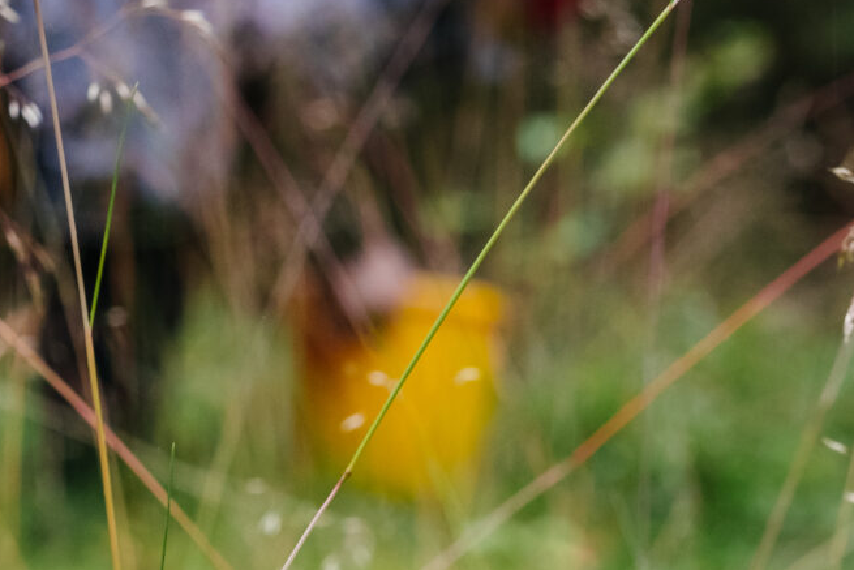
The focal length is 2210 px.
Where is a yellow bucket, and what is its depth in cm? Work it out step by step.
Position in the image: (425, 401)
Endpoints: (334, 465), (496, 290)
Apparent size = sqrt((496 - 334)^2 + (465 - 290)^2) = 238 px
Actual size ≈ 28.2 cm
Distance from the camera = focal length * actual size / apparent size = 2210 * 28.2 / 238 = 261.9 cm
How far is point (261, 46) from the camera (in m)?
2.517
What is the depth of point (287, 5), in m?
2.493
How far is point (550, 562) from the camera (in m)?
2.273
